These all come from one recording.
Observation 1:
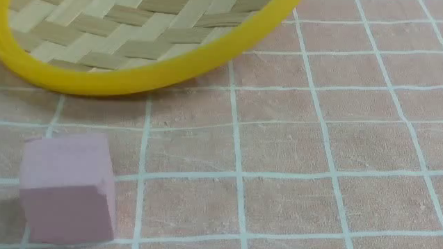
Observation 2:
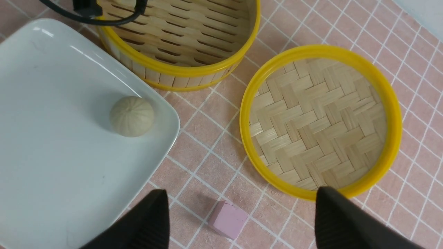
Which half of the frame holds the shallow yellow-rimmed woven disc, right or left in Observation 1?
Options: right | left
left
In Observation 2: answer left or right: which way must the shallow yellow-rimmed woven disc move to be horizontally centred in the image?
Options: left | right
left
